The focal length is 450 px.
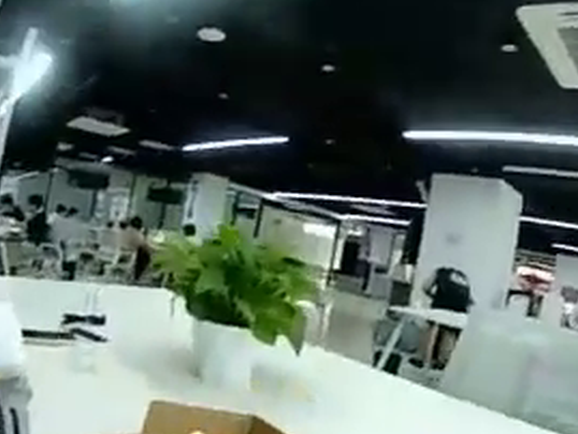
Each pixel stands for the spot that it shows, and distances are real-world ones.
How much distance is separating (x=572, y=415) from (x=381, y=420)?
535 millimetres

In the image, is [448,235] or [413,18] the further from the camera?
[448,235]

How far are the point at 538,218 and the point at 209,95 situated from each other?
158.07 inches

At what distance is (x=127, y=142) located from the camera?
204.94 inches

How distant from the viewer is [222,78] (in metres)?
4.111

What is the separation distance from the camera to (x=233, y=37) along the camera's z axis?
3.340m

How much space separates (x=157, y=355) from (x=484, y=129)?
3726 mm

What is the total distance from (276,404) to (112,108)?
16.265 ft

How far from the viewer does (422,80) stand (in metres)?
3.352

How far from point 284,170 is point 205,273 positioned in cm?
449.9

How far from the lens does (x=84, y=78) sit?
4.267 meters

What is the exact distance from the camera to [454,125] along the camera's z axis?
399.6cm

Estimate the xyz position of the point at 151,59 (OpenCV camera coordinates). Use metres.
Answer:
(-1.239, -1.490, 3.876)

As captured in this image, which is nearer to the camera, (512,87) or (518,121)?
(512,87)

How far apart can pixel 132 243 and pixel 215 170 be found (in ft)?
4.260

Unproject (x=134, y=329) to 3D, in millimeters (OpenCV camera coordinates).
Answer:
(-433, 306, 1185)

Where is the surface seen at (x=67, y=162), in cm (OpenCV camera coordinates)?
(-274.3, -76.7, 518.2)

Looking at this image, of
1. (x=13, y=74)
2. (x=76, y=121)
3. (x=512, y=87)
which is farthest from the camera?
(x=76, y=121)

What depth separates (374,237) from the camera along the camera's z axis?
5.327 m

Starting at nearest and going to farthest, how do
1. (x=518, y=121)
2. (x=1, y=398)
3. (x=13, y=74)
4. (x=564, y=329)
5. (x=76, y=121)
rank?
(x=1, y=398)
(x=564, y=329)
(x=13, y=74)
(x=518, y=121)
(x=76, y=121)

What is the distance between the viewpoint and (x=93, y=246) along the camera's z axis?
4.918m

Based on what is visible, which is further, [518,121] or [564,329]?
[518,121]

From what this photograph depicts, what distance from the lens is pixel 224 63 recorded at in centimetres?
380.5
